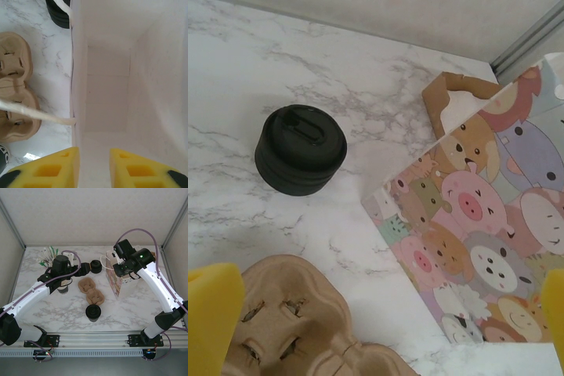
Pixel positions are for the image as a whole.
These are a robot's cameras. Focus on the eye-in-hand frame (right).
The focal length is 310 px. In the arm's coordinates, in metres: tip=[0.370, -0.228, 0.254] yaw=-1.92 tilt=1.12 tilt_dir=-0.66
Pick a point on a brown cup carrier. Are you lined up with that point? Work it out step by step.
Brown cup carrier: at (290, 321)
Where the gripper would land, going straight down: (255, 327)
Error right in the picture: about 0.029 m
Error up in the picture: about 0.007 m
Picture right, in the arm's axes = (cos(yaw), sin(yaw)) = (cos(-1.92), sin(-1.92)) = (-0.342, -0.940)
Picture up, in the arm's axes = (-sin(yaw), cos(yaw)) = (0.940, -0.342)
Move = error right * picture right + error up * picture up = 0.029 * (-0.342, -0.940) + 0.007 * (0.940, -0.342) = (-0.003, -0.030) m
Goal = tip + move = (0.370, -0.228) + (-0.003, -0.030) = (0.367, -0.258) m
Length of the move = sqrt((-0.003)^2 + (-0.030)^2) = 0.030 m
Lined up (within 0.02 m)? 0.030 >= 0.02, so no
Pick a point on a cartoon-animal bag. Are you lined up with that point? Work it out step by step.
Cartoon-animal bag: at (516, 227)
Where the gripper would land, going straight down: (255, 327)
Error right in the picture: about 0.152 m
Error up in the picture: about 0.071 m
Picture right, in the arm's axes = (cos(yaw), sin(yaw)) = (cos(-1.92), sin(-1.92)) = (-0.342, -0.940)
Picture up, in the arm's axes = (-sin(yaw), cos(yaw)) = (0.940, -0.342)
Move = error right * picture right + error up * picture up = 0.152 * (-0.342, -0.940) + 0.071 * (0.940, -0.342) = (0.015, -0.167) m
Goal = tip + move = (0.370, -0.228) + (0.015, -0.167) = (0.385, -0.395) m
Length of the move = sqrt(0.015^2 + (-0.167)^2) = 0.168 m
Lined up (within 0.02 m)? 0.168 >= 0.02, so no
